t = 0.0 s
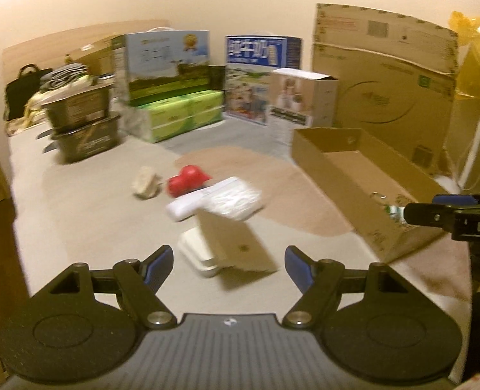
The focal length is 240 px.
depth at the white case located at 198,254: 25.7 centimetres
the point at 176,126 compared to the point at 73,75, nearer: the point at 176,126
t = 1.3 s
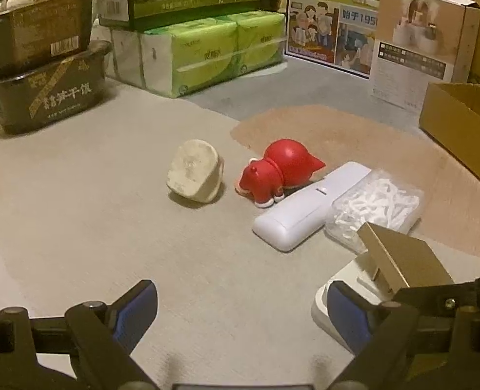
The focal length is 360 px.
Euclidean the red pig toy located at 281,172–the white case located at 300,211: 4.3 centimetres
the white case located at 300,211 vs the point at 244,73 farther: the point at 244,73
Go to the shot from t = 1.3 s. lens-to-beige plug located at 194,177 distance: 29.7 centimetres
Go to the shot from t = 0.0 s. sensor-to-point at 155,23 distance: 142.5 centimetres
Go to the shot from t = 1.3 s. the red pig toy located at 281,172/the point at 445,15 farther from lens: the point at 445,15
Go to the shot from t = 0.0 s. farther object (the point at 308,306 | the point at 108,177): the point at 108,177
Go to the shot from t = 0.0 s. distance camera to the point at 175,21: 149.2 centimetres
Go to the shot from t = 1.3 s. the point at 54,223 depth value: 28.5 centimetres
